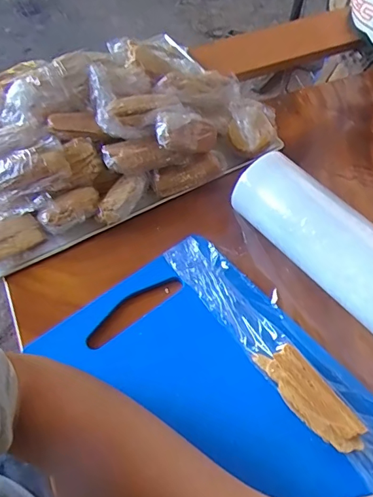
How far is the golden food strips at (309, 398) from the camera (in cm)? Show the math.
Edges: (272, 354), (359, 450)
True span ≈ 11.7 cm
Apparent span = √((359 - 272)² + (450 - 354)²) = 130 px
Focal length ≈ 440 px
Distance = focal length × true span / apparent span = 440 × 11.7 / 130 = 39.6 cm
